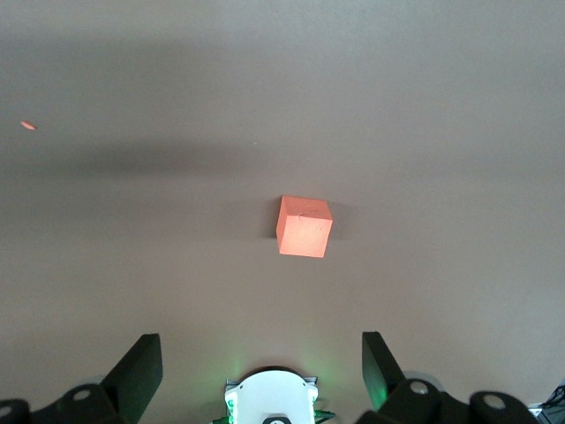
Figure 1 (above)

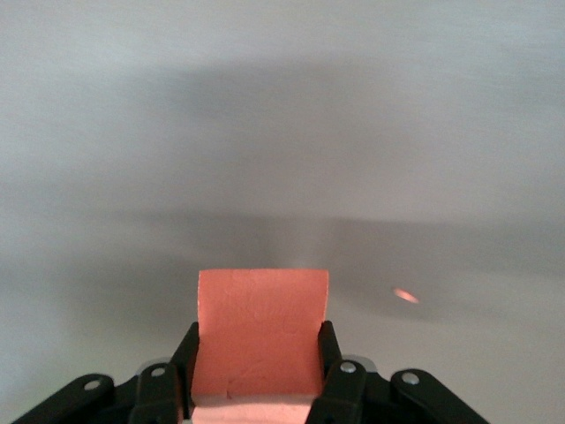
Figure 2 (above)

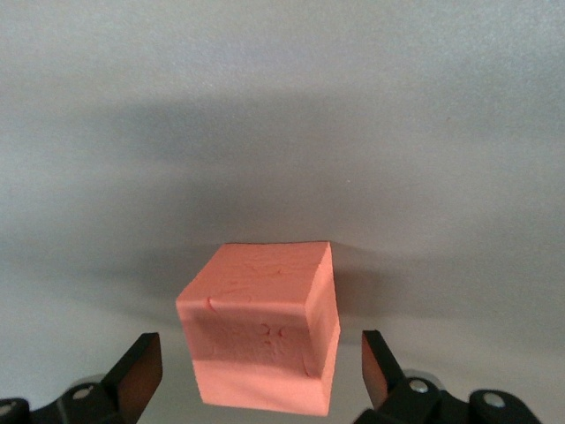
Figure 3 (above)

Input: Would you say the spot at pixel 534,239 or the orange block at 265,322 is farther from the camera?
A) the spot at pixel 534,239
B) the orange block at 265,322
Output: A
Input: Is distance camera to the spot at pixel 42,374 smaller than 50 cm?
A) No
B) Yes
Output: B
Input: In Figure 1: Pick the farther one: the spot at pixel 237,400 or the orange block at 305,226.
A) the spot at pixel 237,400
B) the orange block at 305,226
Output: A
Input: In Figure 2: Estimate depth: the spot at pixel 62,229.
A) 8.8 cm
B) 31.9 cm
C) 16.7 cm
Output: B
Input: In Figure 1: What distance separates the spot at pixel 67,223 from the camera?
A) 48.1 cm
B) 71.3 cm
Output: A
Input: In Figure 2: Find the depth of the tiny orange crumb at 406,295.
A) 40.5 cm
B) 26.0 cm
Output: B
